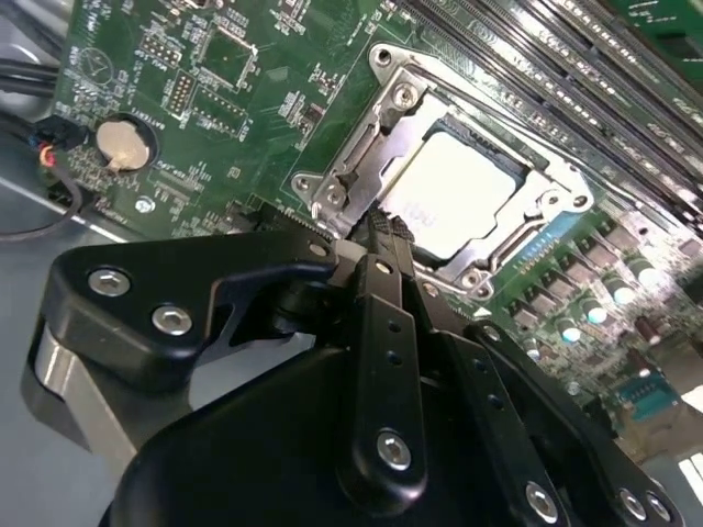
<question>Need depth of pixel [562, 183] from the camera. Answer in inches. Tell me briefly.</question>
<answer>The z-distance from the camera to pixel [562, 183] is 6.5 inches.</answer>
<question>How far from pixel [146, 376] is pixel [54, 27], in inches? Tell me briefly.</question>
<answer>The 3D distance between pixel [54, 27] and pixel [146, 376] comes to 6.4 inches.</answer>
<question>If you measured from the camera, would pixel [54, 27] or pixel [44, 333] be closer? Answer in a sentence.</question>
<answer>Of pixel [54, 27] and pixel [44, 333], the lower depth value goes to pixel [44, 333].</answer>
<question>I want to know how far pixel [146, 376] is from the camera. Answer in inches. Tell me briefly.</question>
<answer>The camera depth at pixel [146, 376] is 2.6 inches.</answer>
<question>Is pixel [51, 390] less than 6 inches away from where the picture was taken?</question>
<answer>Yes.</answer>
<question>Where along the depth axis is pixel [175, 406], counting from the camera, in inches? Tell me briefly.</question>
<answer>Pixel [175, 406] has a depth from the camera of 2.7 inches.</answer>
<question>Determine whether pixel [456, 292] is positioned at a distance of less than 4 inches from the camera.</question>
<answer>No.</answer>
